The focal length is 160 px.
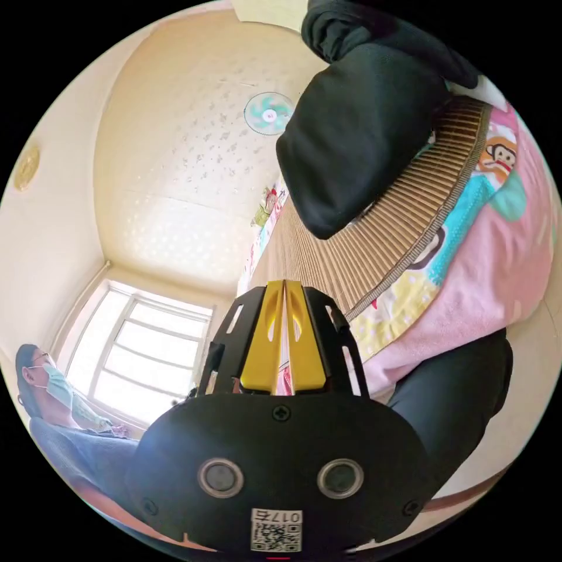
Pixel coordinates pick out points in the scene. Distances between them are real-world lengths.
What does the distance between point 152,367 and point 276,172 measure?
2758 millimetres

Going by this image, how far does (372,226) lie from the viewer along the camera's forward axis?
24.7 centimetres

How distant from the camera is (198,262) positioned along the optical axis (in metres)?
2.118

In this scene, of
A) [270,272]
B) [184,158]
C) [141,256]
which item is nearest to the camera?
[270,272]

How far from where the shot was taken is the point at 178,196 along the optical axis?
1.439 metres

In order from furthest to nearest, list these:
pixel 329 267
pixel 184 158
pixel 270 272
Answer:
1. pixel 184 158
2. pixel 270 272
3. pixel 329 267

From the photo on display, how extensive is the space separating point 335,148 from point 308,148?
58 millimetres

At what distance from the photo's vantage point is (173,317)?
223.8 centimetres

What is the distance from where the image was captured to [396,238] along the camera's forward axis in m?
0.198

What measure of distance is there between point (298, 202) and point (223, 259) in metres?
2.054

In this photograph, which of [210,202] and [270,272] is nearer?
[270,272]

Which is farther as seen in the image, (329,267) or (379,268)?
(329,267)

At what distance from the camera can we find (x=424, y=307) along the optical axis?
0.144 metres

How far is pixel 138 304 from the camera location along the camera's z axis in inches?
81.75

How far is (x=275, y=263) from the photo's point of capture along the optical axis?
78.1 cm

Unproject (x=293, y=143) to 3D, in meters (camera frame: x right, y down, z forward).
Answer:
(0.020, -0.238, 0.211)

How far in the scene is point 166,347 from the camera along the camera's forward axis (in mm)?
1905

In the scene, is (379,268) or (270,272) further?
(270,272)

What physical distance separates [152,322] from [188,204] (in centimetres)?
181.0

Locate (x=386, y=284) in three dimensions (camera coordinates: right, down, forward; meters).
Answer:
(0.147, -0.003, 0.202)

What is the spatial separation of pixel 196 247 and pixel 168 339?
4.539 feet

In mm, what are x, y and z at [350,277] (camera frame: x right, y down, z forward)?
(124, -17, 277)

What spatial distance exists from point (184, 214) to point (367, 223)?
1.992 metres
